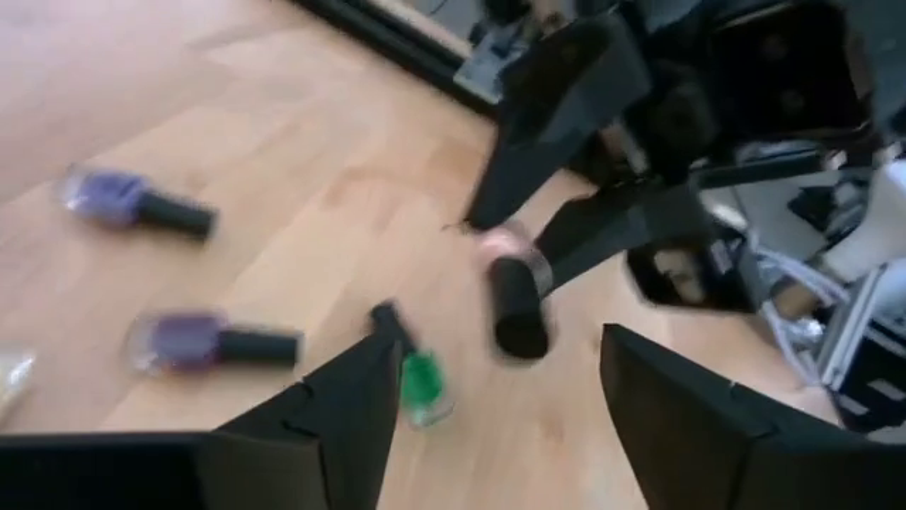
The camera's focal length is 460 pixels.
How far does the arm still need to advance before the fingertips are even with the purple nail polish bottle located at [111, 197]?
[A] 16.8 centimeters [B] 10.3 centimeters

[B]

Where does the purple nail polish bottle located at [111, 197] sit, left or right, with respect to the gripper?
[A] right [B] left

[B]

